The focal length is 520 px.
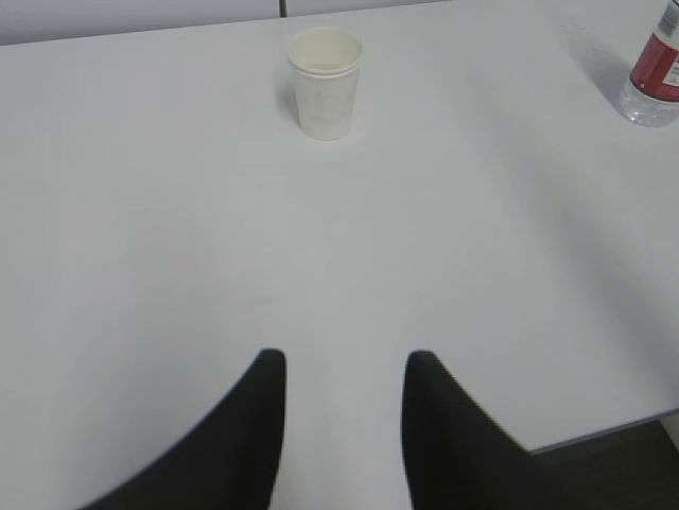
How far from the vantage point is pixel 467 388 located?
1.177 ft

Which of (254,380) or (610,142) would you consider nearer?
(254,380)

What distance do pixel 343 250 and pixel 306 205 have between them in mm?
60

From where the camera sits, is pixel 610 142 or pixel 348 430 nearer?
pixel 348 430

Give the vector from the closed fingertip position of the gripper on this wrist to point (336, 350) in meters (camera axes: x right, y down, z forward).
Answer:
(-0.004, 0.049, 0.255)

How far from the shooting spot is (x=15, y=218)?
448 mm

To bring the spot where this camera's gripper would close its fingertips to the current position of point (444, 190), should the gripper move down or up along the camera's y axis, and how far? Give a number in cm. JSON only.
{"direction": "up", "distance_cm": 7.5}

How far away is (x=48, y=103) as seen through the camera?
0.549 m

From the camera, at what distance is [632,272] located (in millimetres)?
423

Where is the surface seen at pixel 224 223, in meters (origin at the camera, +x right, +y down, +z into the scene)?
(-0.099, -0.012, 0.449)

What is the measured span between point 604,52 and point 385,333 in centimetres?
47.4

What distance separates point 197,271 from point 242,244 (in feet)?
0.138

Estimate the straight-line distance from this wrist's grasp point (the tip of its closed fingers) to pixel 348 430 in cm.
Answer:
23.7

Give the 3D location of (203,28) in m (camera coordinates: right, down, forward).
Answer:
(-0.169, -0.259, 0.652)

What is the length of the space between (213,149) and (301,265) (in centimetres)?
16.6

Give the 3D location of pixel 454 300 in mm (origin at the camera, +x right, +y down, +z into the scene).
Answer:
(89, 48, 403)

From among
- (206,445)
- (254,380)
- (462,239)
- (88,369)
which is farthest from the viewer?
(462,239)

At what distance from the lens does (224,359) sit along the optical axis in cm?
36.9

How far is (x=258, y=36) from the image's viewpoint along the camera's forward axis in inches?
25.25

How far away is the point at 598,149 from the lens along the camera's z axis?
51.8cm

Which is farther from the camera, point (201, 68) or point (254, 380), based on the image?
point (201, 68)

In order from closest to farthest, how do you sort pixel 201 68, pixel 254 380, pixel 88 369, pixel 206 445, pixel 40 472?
pixel 206 445, pixel 254 380, pixel 40 472, pixel 88 369, pixel 201 68

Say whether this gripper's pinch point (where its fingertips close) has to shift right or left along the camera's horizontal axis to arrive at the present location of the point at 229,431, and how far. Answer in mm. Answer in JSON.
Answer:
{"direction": "left", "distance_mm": 20}

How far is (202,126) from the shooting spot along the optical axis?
0.530 m

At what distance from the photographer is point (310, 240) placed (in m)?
0.439

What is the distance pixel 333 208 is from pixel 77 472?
0.882 ft

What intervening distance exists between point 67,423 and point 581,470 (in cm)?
34.2
